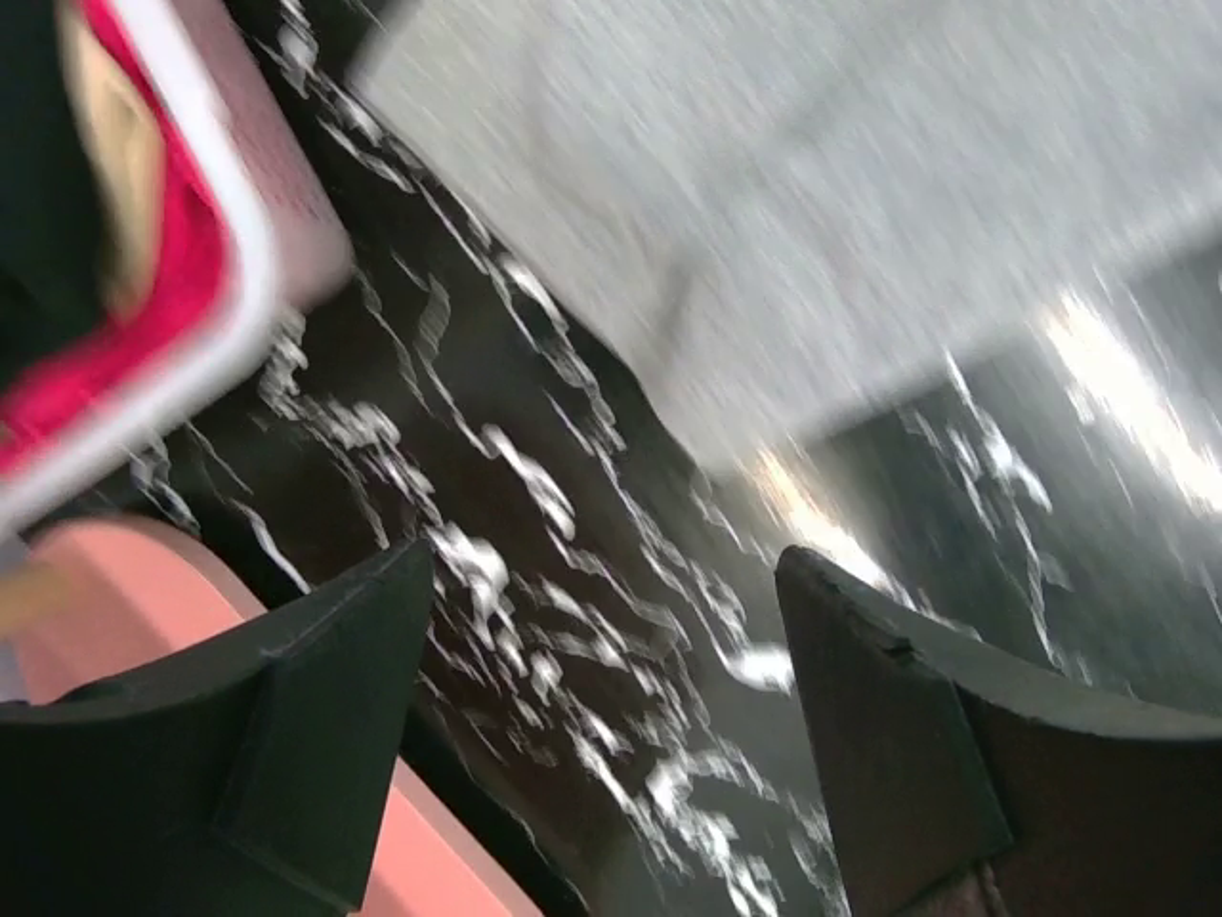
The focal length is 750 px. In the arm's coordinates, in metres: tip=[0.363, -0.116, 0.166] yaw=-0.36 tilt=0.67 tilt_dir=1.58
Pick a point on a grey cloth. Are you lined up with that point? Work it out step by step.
Grey cloth: pixel (791, 201)
Where the gripper would land if lowered vertically: (719, 421)
Offset right in the picture ≈ 0.023 m
Offset up in the picture ≈ 0.084 m
Picture right, in the arm's axes = (cos(yaw), sin(yaw)) = (cos(-0.36), sin(-0.36)) = (0.936, -0.352)
Picture up, in the arm's axes = (-sin(yaw), cos(yaw)) = (0.352, 0.936)
Move = offset right × picture right + offset up × picture up = 0.023 × (0.936, -0.352) + 0.084 × (0.352, 0.936) = (0.051, 0.071) m
Goal = tip + move = (0.363, -0.116) + (0.051, 0.071) = (0.414, -0.045) m
Length of the move = √(0.051² + 0.071²) = 0.087 m
Lined up (within 0.02 m)? 0.087 ≥ 0.02, so no
